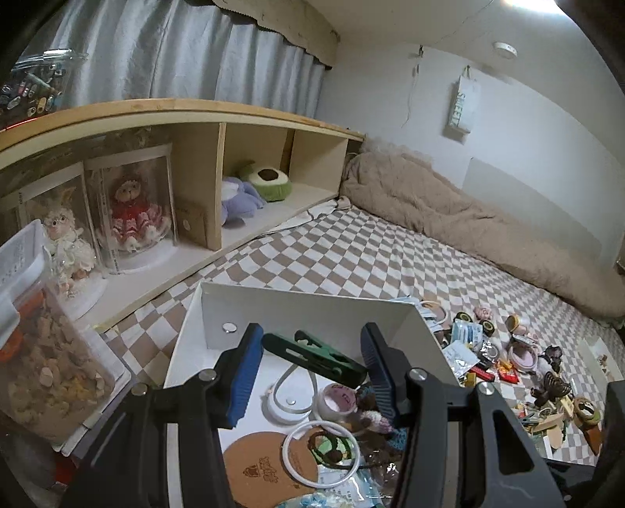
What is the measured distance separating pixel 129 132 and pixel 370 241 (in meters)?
0.673

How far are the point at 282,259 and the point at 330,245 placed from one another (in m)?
0.164

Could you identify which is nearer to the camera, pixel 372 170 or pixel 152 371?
pixel 152 371

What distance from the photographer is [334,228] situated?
0.729 m

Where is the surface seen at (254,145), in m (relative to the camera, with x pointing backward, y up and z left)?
(-0.771, 0.443, 0.198)

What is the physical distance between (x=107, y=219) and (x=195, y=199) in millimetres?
177

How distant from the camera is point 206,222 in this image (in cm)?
42.3

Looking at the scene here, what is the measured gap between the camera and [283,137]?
2.964 ft

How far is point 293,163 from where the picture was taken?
1017 millimetres

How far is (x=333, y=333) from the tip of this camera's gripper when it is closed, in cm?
17.9

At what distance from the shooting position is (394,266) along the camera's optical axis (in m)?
0.628

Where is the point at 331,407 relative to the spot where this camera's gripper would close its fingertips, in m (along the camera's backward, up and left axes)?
(-0.110, -0.124, -0.024)

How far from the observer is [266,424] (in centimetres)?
22.6

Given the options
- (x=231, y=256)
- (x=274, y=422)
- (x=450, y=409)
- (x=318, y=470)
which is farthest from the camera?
(x=231, y=256)

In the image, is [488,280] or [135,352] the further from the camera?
[488,280]

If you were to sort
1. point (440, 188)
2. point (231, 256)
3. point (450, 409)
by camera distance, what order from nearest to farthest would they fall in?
point (450, 409)
point (231, 256)
point (440, 188)

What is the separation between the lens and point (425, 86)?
862 millimetres

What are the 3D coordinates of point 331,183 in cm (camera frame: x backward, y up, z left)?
(-98.7, 36.5, -9.3)

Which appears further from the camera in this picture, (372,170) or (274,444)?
(372,170)

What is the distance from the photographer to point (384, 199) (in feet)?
2.974

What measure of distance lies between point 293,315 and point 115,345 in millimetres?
262

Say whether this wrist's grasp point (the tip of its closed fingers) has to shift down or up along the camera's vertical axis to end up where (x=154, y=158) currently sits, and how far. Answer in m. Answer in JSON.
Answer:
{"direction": "up", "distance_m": 0.214}

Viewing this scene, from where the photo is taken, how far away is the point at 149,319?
30.1 cm

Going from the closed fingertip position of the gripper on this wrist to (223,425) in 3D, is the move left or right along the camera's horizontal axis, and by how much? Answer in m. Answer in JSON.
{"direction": "left", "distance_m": 0.029}

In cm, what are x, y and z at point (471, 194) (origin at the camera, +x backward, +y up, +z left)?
(-100.7, 38.6, -84.7)

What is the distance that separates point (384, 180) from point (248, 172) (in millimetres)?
547

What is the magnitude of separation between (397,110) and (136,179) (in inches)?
47.69
